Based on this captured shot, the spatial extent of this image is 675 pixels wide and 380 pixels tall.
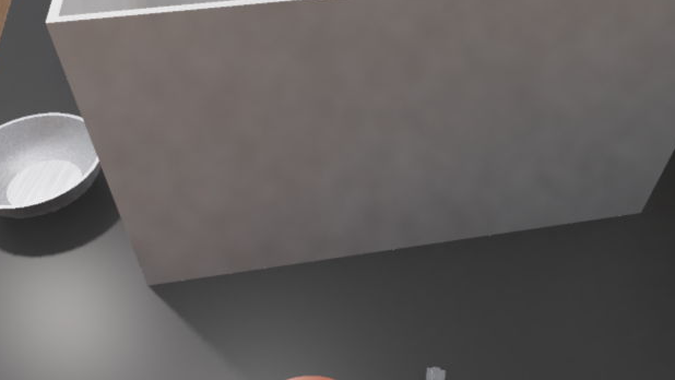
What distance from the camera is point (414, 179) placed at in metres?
0.424

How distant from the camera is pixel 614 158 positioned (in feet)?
1.466

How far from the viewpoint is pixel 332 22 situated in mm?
324

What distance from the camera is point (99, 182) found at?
0.529m

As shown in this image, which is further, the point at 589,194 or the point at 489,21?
the point at 589,194

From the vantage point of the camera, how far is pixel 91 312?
43.7cm

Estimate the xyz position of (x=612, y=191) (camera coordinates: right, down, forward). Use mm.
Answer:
(216, 1, 475)

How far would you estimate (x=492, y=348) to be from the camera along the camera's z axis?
1.365ft

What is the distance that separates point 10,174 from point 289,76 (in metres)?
0.321

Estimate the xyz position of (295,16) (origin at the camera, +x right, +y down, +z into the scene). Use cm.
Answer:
(-2.2, -9.1, 31.7)

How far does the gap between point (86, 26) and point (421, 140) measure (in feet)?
0.688

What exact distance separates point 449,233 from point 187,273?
0.203 m

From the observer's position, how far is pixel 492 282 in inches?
17.89

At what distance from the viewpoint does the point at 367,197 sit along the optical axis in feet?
1.403

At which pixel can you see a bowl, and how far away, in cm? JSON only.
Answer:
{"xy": [28, 166], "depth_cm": 53.7}

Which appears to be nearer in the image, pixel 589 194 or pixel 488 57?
pixel 488 57

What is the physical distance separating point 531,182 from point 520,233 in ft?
0.182
